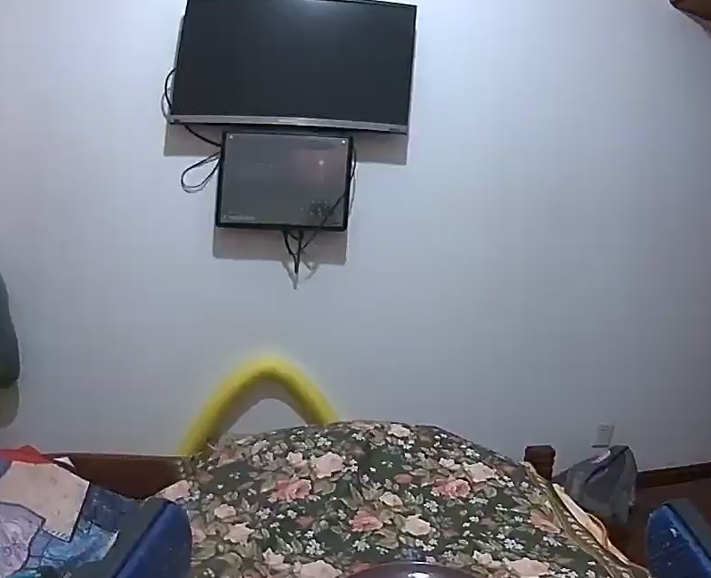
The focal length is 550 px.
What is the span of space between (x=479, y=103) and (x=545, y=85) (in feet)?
0.861

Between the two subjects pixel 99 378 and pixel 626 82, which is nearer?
pixel 99 378

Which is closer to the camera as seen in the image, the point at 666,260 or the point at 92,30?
the point at 92,30

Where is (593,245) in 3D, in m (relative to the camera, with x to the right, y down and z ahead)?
(0.838, -0.169, 1.818)

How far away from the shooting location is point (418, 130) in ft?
5.588

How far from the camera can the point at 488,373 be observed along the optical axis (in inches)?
71.51

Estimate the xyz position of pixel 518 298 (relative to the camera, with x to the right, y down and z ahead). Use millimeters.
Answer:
(550, 28, 1800)

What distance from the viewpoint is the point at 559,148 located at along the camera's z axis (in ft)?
5.798

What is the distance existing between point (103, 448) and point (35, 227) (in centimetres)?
76.3

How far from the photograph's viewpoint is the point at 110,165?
159.2 centimetres

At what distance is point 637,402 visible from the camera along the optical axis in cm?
192.0

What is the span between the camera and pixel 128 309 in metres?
1.637

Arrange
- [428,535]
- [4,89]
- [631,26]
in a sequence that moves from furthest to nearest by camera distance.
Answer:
[631,26] → [4,89] → [428,535]

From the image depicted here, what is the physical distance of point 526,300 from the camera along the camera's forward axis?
180.6cm

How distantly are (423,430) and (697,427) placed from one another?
1719mm

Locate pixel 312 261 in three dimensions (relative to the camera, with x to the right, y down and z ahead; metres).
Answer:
(-0.133, -0.087, 1.703)

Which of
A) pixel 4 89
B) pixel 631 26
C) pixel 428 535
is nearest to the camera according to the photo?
pixel 428 535

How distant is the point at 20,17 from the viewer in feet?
4.898

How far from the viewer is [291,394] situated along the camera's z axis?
1.710m

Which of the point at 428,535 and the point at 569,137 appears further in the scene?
the point at 569,137

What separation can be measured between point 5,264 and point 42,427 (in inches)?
21.93

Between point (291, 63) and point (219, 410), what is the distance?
109.1 cm

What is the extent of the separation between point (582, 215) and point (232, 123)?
1.208 meters
